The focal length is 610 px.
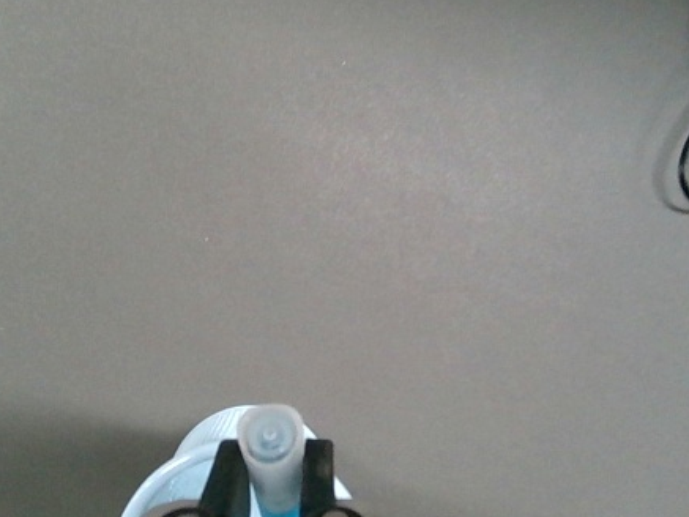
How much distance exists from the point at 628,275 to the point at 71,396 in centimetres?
29.8

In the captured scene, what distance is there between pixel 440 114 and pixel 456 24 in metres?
0.051

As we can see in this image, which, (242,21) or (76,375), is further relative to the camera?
(242,21)

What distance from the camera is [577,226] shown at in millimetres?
338

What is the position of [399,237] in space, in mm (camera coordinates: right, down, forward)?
(28, -11, 322)

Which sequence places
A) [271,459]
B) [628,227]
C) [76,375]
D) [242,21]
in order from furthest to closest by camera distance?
[628,227], [242,21], [76,375], [271,459]

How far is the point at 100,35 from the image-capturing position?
304mm

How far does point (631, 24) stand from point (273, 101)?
0.205 meters

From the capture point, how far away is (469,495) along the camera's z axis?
1.046 feet

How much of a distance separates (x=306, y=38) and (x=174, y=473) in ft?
0.742

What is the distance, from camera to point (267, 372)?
306 mm

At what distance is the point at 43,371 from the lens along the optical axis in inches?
11.35

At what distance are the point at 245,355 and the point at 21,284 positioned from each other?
11.6 centimetres

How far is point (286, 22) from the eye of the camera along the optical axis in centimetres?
32.0

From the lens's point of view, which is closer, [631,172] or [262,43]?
[262,43]

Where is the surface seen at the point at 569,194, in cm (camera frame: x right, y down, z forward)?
(12.1, -3.4, 33.9)

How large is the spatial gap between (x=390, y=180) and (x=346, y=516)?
0.224 meters

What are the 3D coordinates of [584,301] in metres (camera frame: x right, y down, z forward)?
(0.128, 0.023, 0.336)

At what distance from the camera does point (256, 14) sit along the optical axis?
31.7 cm

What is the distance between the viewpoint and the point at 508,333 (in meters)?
0.328

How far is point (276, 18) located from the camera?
0.319 m

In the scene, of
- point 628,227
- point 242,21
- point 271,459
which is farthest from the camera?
point 628,227

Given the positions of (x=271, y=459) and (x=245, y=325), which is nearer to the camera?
(x=271, y=459)
